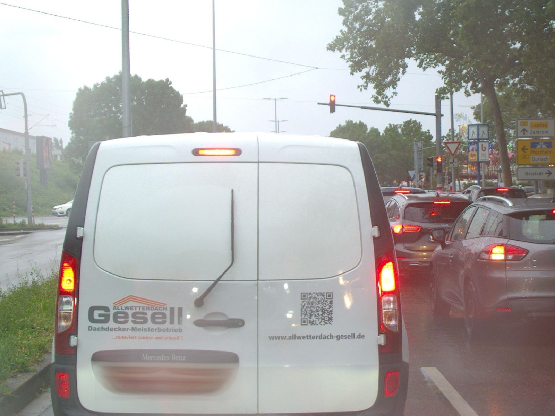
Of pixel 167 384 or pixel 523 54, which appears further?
pixel 523 54

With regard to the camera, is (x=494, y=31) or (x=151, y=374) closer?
(x=151, y=374)

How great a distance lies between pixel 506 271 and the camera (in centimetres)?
1151

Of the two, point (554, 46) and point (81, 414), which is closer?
point (81, 414)

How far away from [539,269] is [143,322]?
21.7 ft

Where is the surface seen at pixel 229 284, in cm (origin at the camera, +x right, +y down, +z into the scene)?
(-22, 35, 550)

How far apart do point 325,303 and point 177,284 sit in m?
0.69

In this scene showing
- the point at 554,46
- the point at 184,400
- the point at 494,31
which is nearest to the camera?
the point at 184,400

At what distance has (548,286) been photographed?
11.3 m

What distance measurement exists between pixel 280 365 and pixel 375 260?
0.65 m

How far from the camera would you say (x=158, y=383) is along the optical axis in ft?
18.0

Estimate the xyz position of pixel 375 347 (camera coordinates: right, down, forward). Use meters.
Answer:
(0.46, 0.64, 5.53)

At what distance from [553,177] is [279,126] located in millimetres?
39084

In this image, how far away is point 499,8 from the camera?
1370 inches

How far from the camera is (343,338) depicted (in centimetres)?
551

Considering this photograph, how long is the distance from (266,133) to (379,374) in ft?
4.04

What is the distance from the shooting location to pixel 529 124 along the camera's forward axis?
142ft

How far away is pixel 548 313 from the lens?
37.0 feet

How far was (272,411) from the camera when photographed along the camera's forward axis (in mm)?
5471

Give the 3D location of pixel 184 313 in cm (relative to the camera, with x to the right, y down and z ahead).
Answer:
(-43, 49, 549)

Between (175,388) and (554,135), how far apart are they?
39436 mm

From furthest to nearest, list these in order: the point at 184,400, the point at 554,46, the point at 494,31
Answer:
the point at 554,46 > the point at 494,31 > the point at 184,400

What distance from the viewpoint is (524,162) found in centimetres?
4327
